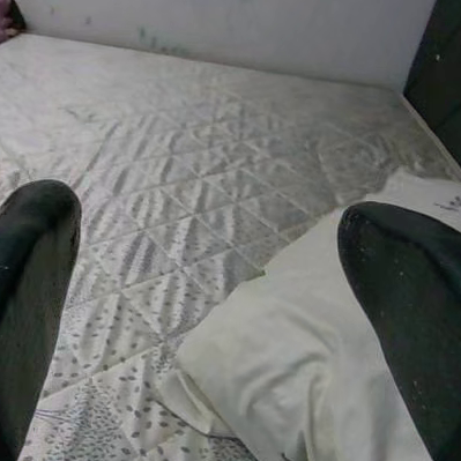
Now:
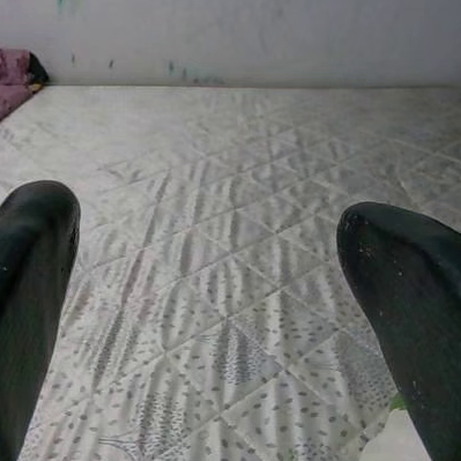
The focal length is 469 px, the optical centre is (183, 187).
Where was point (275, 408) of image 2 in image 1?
[166, 293]
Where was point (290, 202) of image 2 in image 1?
[220, 156]
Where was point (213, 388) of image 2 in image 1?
[120, 275]
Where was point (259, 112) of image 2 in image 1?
[213, 84]
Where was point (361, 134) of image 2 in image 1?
[297, 114]
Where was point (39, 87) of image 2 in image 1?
[16, 32]
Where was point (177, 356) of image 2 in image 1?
[96, 251]
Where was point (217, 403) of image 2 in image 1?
[121, 285]
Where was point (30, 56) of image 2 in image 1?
[11, 1]
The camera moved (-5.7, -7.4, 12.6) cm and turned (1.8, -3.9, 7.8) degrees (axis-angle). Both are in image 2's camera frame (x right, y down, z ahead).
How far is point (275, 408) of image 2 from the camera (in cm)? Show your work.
Match in image 1: (166, 293)
Lens distortion: small
With the camera's turn undone = (166, 293) rotated by (-1.8, 3.9, -7.8) degrees = (214, 308)
Shift in y = 308 - 408 = -100 px
Pixels from centre = 308 - 187 = 121 px
Depth = (focal length · move down - pixels from centre · move ahead) / shift = (469 · (-7.4) - 121 · 12.6) / (-100) = (-3470.6 - 1524.6) / (-100) = -4995.2 / (-100) = 50.0 cm
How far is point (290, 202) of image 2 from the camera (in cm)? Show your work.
Match in image 1: (220, 156)
Lens distortion: small
With the camera's turn undone = (220, 156) rotated by (-1.8, 3.9, -7.8) degrees = (249, 164)
Shift in x = 249 - 290 = -41 px
Pixels from centre = 249 - 183 = 66 px
Depth = (focal length · move right - pixels from centre · move ahead) / shift = (469 · (-5.7) - 66 · 12.6) / (-41) = (-2673.3 - 831.6) / (-41) = -3504.9 / (-41) = 85.5 cm
